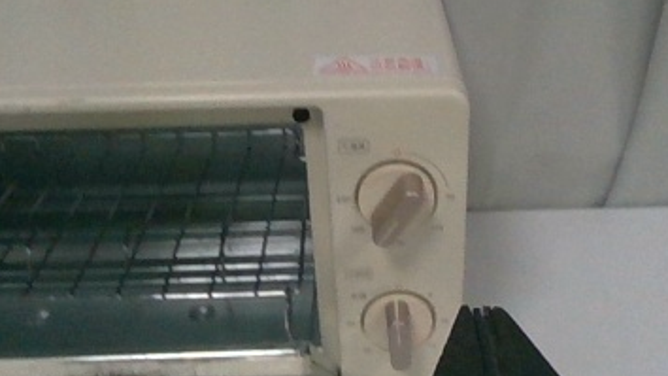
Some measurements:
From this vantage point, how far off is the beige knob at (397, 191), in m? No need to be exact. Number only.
0.34
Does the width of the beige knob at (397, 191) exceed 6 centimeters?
No
